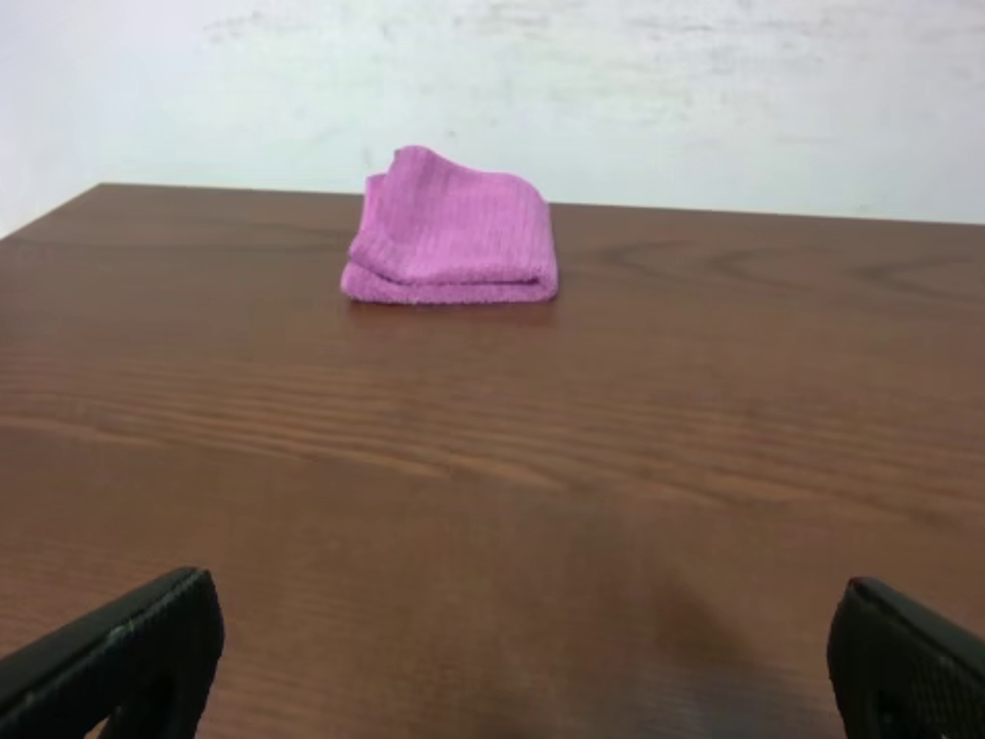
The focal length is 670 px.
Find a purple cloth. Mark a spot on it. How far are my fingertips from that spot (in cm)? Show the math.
Where the fingertips would meet: pixel (512, 606), depth ≈ 9.5 cm
Purple cloth: pixel (454, 239), depth ≈ 48.4 cm
Forward = object depth - fingertip depth = 48.4 - 9.5 = 38.9 cm
Right of the fingertips ≈ -4.6 cm
Down from the fingertips ≈ -12.9 cm
Straight-line distance = √(forward² + right² + down²) = √(38.9² + (-4.6)² + (-12.9)²) = 41.2 cm
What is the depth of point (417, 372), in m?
0.408
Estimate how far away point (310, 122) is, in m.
0.660
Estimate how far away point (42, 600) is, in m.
0.282
